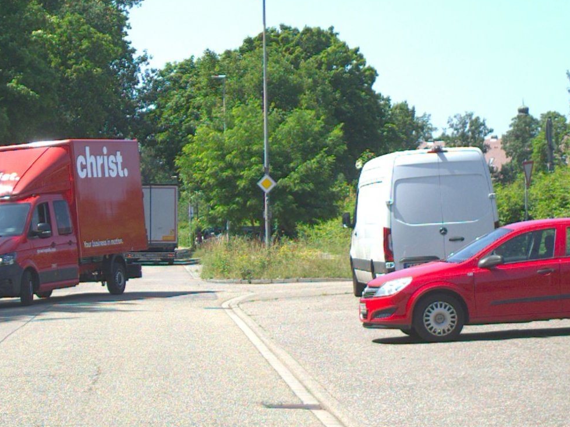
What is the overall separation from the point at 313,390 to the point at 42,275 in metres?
20.6

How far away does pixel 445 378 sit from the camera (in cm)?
1973

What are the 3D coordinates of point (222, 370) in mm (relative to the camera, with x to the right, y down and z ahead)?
(-669, 1666, 21188)

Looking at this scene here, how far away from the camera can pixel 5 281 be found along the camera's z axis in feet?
128

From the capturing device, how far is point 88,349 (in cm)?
2445

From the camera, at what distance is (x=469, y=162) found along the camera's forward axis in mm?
32867

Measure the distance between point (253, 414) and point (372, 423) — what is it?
1.28 m

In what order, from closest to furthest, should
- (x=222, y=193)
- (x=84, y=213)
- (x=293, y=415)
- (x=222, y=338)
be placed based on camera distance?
(x=293, y=415)
(x=222, y=338)
(x=84, y=213)
(x=222, y=193)

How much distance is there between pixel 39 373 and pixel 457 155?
13.6 m

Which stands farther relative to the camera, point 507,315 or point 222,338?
point 222,338

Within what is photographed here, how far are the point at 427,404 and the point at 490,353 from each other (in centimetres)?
515

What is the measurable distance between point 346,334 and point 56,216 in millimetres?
15401

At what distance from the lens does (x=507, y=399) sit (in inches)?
684

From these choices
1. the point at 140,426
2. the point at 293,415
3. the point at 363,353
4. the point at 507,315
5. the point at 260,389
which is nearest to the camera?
the point at 140,426

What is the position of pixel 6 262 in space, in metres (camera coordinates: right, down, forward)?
(-5.52, 0.97, 39.34)

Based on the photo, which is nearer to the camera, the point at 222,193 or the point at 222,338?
the point at 222,338

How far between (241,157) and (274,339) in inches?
1925

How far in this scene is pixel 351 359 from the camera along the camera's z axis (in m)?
22.6

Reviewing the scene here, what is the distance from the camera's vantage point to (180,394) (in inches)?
725

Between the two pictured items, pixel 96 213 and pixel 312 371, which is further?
pixel 96 213

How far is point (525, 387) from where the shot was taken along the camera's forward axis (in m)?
18.5

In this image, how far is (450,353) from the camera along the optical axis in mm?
22677

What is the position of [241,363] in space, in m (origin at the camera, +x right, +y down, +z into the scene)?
(-0.49, 1.68, 22.51)
